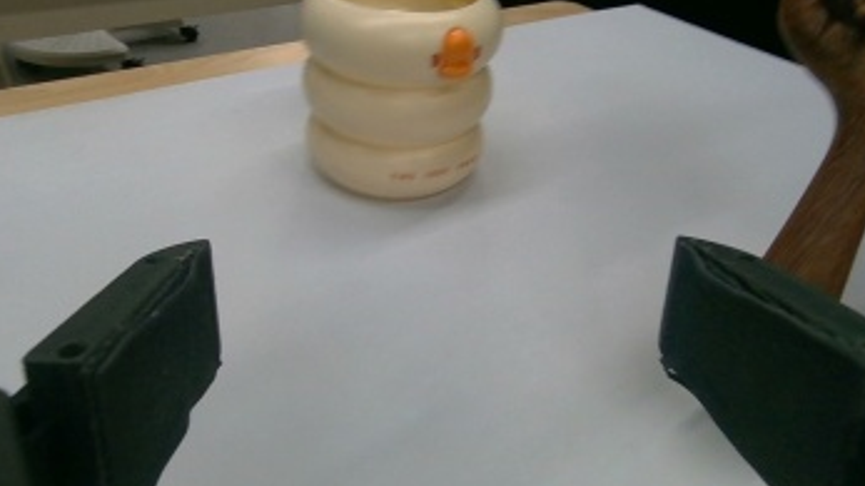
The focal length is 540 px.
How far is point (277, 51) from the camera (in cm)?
49.6
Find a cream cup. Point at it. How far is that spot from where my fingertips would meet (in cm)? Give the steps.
Where the fingertips would meet: at (434, 265), depth: about 11.2 cm
Cream cup: at (400, 23), depth: about 23.6 cm
Ahead = object depth - fingertip depth = 23.6 - 11.2 = 12.4 cm
Right of the fingertips: about -0.3 cm
Down from the fingertips: about -9.8 cm
Straight-line distance = sqrt(ahead^2 + right^2 + down^2) = sqrt(12.4^2 + (-0.3)^2 + (-9.8)^2) = 15.8 cm
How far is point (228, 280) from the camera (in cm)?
24.3
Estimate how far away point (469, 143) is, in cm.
28.8
